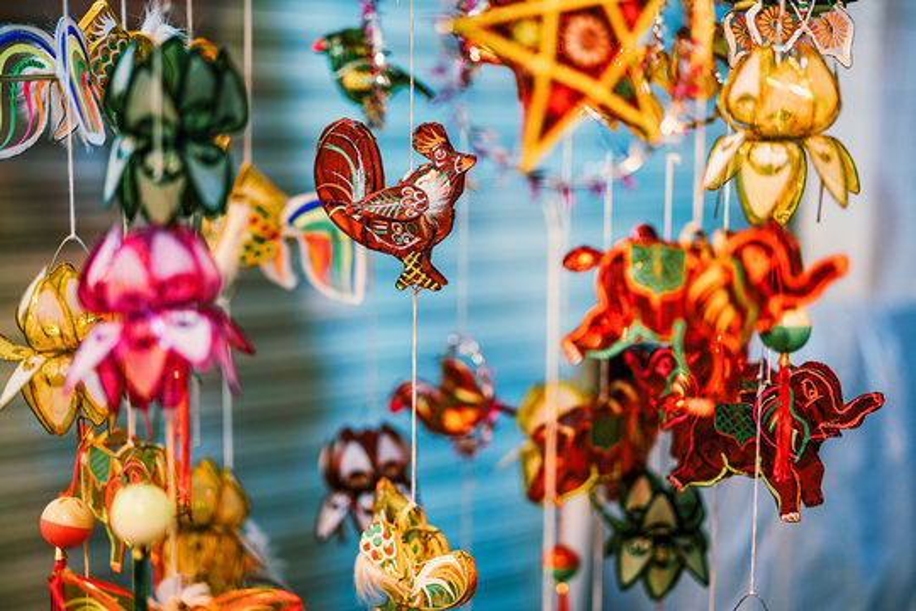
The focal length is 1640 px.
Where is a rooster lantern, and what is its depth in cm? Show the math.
Position in the image: (396, 204)
Edge pixels: (324, 131), (446, 280)
Size in the image = sqrt((446 - 324)^2 + (280 - 131)^2) = 193 px
Real size: about 8.8 cm
Depth = focal length * real size / size in the image = 1640 * 8.8 / 193 = 74.8 cm
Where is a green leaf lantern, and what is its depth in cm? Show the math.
Position in the image: (173, 131)
Edge pixels: (161, 223), (184, 41)
Size in the image = sqrt((184 - 161)^2 + (223 - 41)^2) = 183 px
Real size: about 7.5 cm
Depth = focal length * real size / size in the image = 1640 * 7.5 / 183 = 67.2 cm
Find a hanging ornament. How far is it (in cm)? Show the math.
Position in the image: (694, 304)
Edge pixels: (562, 341), (847, 267)
Size in the image = sqrt((847 - 562)^2 + (341 - 267)^2) = 294 px
Real size: about 14.1 cm
Depth = focal length * real size / size in the image = 1640 * 14.1 / 294 = 78.7 cm
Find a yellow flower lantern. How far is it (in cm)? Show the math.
Position in the image: (779, 134)
Edge pixels: (776, 219), (786, 56)
Size in the image = sqrt((786 - 776)^2 + (219 - 56)^2) = 163 px
Real size: about 7.2 cm
Depth = focal length * real size / size in the image = 1640 * 7.2 / 163 = 72.4 cm
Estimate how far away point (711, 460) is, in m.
0.79
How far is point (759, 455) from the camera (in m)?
0.76
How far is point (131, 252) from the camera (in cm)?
66.4
